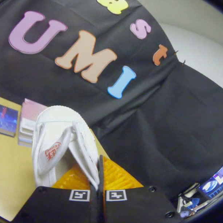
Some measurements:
Of the point at (10, 180) and the point at (180, 66), the more distant from the viewpoint is the point at (180, 66).
The range offset of the point at (9, 178) beyond the point at (75, 185) is one hundred thirty millimetres.
From the viewpoint of this photo, the point at (141, 58) is nine hundred fifty-six millimetres away.
The image puts the point at (162, 146) at a depth of nine hundred eighty-one millimetres.
The image puts the point at (118, 106) at a depth of one thousand eighty-four millimetres.
From the point at (75, 185) to the point at (9, 178) it is three hundred fifty-five millimetres.
The point at (141, 58) lies at a distance from the point at (180, 66) of about six hundred forty-six millimetres.
